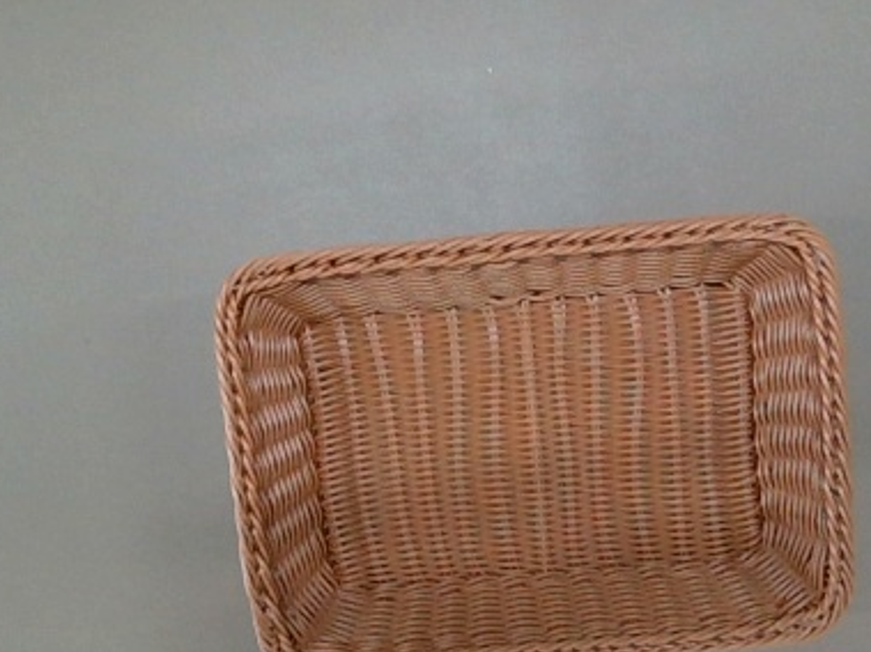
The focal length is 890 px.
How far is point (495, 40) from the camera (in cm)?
53.4
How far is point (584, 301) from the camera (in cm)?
54.7
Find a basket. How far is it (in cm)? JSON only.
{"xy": [522, 448], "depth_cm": 55.6}
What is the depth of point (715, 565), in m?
0.556
